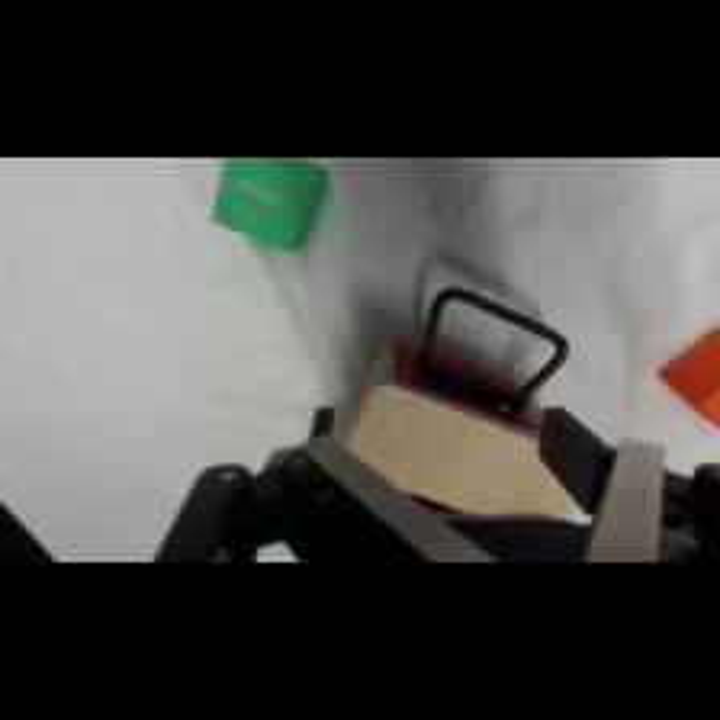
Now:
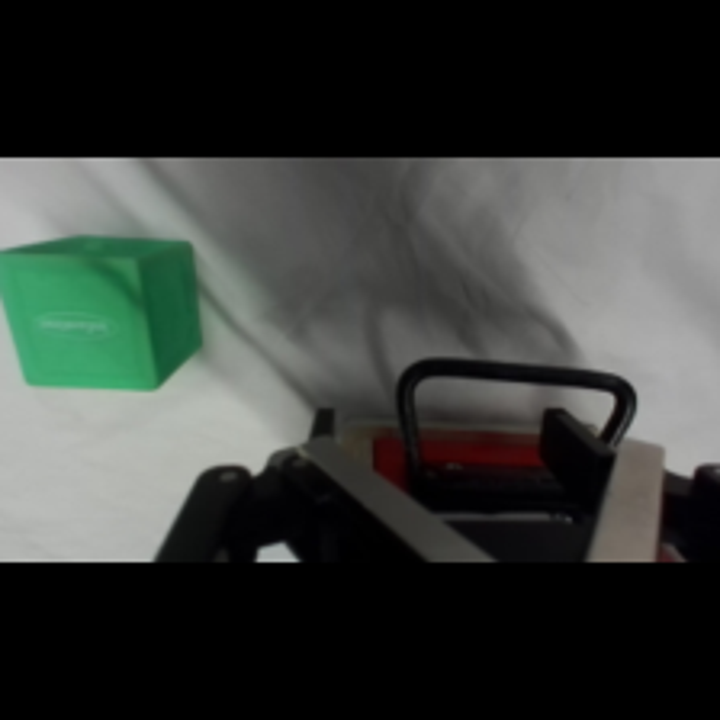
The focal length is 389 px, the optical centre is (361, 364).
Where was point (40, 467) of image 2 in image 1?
[151, 291]
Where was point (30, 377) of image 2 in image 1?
[215, 218]
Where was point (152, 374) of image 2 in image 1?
[292, 241]
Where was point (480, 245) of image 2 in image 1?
[505, 236]
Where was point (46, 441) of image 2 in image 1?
[166, 274]
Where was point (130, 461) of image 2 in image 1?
[219, 307]
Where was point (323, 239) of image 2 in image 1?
[412, 198]
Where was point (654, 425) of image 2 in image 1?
[571, 392]
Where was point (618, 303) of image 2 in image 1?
[574, 302]
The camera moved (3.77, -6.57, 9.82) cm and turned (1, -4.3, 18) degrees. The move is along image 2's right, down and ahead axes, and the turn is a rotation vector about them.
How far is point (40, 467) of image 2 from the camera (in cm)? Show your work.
Match in image 1: (151, 291)
Lens distortion: small
Corrected for the turn = (151, 291) rotated by (-1, 4.3, -18) degrees = (177, 362)
Parallax in x = 177 − 40 = 137 px
Pixels from centre = 177 − 361 = -184 px
Depth = (focal length × move right − pixels from centre × move ahead) ÷ parallax = (389 × 3.77 − (-184) × 9.82) ÷ 137 = (1466.53 − (-1806.88)) ÷ 137 = 3273.41 ÷ 137 = 23.9 cm
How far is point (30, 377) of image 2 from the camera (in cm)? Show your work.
Match in image 1: (215, 218)
Lens distortion: small
Corrected for the turn = (215, 218) rotated by (-1, 4.3, -18) degrees = (212, 276)
Parallax in x = 212 − 30 = 182 px
Pixels from centre = 212 − 361 = -149 px
Depth = (focal length × move right − pixels from centre × move ahead) ÷ parallax = (389 × 3.77 − (-149) × 9.82) ÷ 182 = (1466.53 − (-1463.18)) ÷ 182 = 2929.71 ÷ 182 = 16.1 cm
